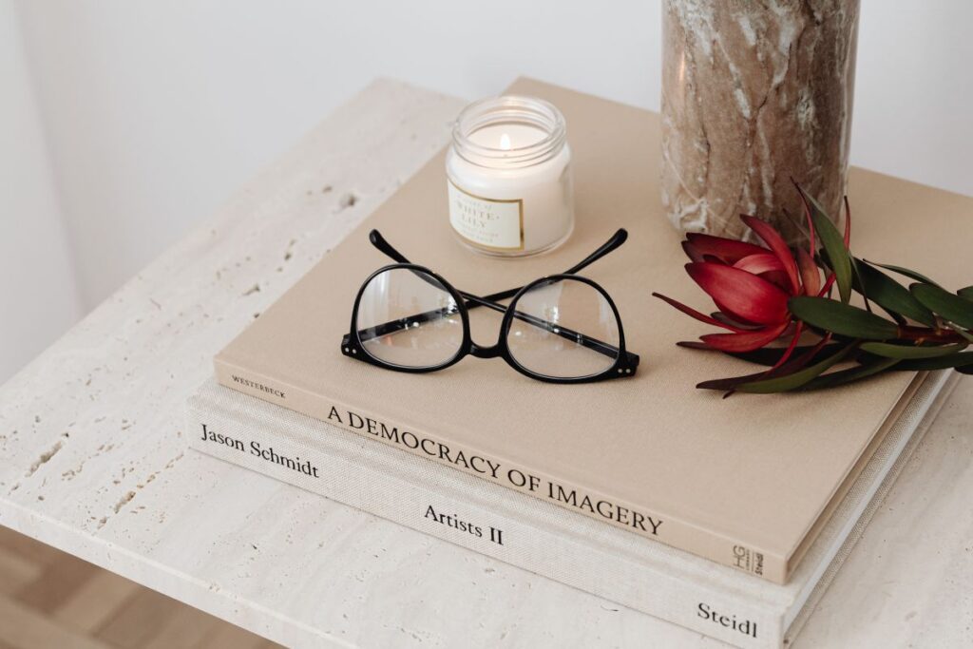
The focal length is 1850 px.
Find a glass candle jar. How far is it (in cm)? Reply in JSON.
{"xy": [510, 178], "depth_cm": 91.9}
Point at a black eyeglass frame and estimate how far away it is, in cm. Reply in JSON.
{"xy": [502, 347], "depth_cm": 87.1}
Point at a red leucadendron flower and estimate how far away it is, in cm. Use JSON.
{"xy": [751, 286], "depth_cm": 83.4}
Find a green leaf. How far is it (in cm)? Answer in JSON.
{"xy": [794, 376], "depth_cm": 83.1}
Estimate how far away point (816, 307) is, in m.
0.824
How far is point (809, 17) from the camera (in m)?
0.847
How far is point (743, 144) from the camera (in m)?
0.893
